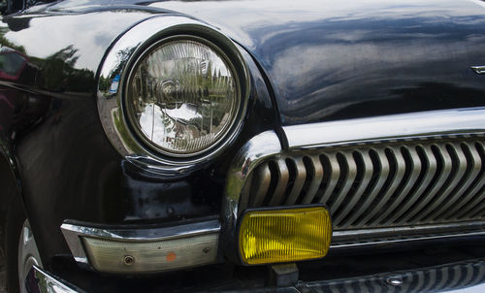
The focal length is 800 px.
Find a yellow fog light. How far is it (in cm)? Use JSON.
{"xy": [284, 235], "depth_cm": 121.5}
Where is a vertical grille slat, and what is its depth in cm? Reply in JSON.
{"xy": [420, 186], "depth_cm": 128.4}
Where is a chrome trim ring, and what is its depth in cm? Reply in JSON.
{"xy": [120, 77], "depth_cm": 113.2}
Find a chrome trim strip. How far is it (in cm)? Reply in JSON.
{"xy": [130, 234], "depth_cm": 115.7}
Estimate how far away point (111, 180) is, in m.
1.158
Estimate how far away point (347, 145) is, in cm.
122.0
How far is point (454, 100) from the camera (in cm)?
132.0
